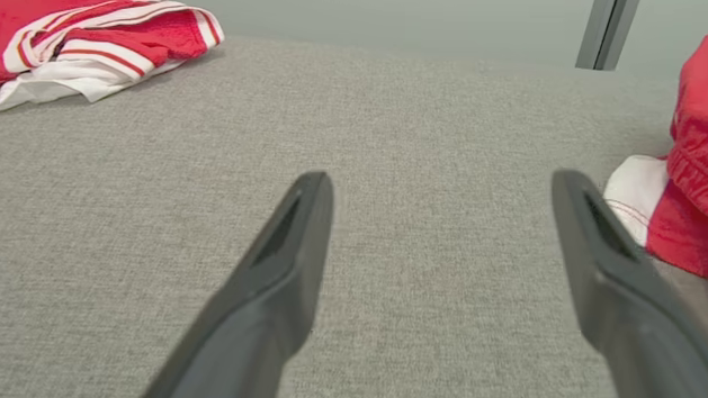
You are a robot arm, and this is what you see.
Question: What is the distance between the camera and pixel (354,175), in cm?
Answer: 29.6 cm

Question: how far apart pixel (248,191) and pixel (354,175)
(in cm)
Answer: 5.3 cm

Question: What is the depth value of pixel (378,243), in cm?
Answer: 25.6 cm

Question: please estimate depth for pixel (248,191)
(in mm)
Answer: 283 mm

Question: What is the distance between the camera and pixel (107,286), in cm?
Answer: 23.8 cm

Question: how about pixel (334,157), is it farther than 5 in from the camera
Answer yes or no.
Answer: yes

